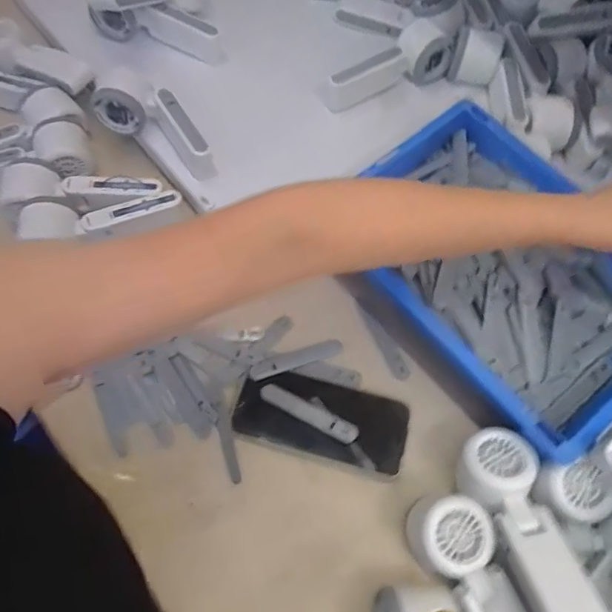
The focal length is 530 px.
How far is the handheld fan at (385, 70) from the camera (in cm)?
63.6
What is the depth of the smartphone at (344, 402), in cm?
48.4
